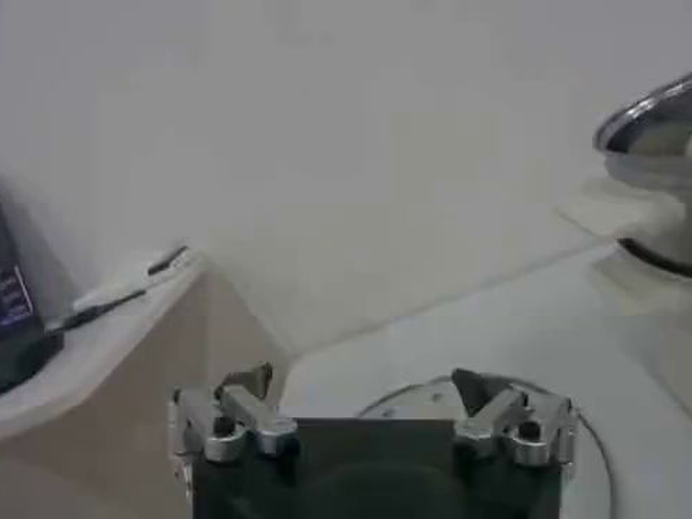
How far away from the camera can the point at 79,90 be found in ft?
2.111

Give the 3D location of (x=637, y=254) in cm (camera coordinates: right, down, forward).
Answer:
(20.0, -0.3, 31.9)

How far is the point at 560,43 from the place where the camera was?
0.589 meters

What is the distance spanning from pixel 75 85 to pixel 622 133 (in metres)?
0.672

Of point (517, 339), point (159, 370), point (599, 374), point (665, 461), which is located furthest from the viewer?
point (159, 370)

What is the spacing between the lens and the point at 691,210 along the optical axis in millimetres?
256

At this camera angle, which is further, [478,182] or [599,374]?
[478,182]

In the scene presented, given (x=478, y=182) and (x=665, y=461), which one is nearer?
(x=665, y=461)

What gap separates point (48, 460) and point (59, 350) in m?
0.477

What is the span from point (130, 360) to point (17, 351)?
0.303 metres

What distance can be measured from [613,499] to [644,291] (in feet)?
0.510

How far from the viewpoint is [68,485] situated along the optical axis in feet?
2.838

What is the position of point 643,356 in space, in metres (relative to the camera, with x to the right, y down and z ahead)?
(0.282, 0.092, 0.441)

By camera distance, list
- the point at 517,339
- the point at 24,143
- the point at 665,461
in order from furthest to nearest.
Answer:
the point at 24,143 → the point at 517,339 → the point at 665,461

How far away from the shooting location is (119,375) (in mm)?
786

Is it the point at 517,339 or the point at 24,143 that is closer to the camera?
the point at 517,339

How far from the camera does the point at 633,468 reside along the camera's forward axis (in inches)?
13.72

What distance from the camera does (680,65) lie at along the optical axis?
1.927 feet

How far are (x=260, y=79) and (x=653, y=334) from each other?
55.1 centimetres

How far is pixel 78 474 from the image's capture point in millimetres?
854

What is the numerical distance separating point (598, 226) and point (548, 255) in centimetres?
42.3

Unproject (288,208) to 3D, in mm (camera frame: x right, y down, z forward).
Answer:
(-85, -75, 682)

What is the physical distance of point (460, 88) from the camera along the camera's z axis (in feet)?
2.018
